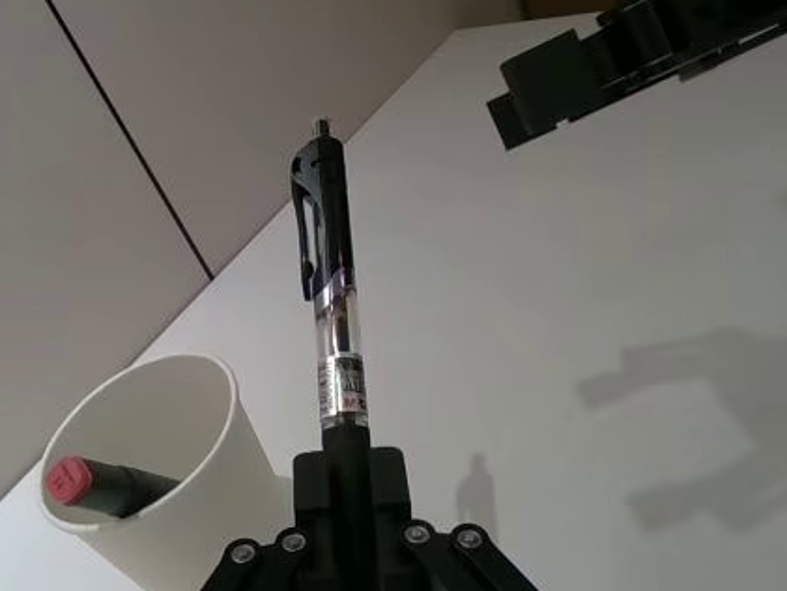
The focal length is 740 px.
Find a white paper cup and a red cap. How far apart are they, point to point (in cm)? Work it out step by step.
White paper cup: pixel (171, 418), depth ≈ 32.5 cm
Red cap: pixel (71, 477), depth ≈ 23.2 cm
Gap across the image ≈ 1.5 cm
Depth gap = 32.5 - 23.2 = 9.3 cm
Total distance = √(gap across the image² + depth gap²) = √(1.5² + 9.3²) = 9.4 cm
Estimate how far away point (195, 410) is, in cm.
32.2
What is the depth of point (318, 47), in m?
0.657
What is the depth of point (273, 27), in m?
0.614
